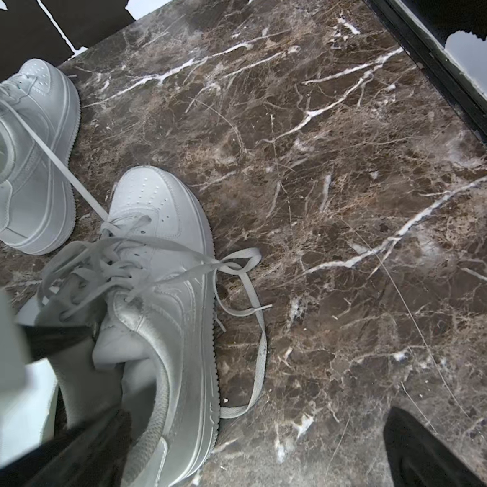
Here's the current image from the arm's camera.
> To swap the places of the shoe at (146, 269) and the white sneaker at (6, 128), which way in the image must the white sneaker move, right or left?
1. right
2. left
1.
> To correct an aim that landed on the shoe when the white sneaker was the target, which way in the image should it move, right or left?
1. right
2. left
2.
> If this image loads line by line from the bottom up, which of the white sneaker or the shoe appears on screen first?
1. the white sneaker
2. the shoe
2.
